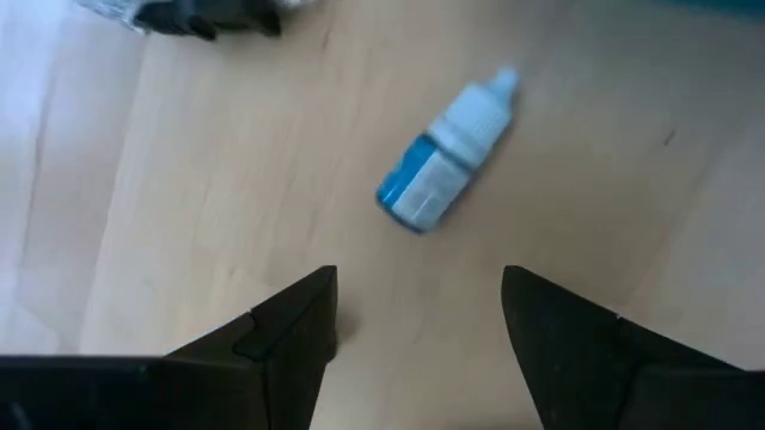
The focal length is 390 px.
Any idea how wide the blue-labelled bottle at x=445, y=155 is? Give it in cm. Around 1.6 cm
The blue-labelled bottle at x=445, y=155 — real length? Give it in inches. Around 2.0 in
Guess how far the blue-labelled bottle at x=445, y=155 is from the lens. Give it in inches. Around 3.9 in
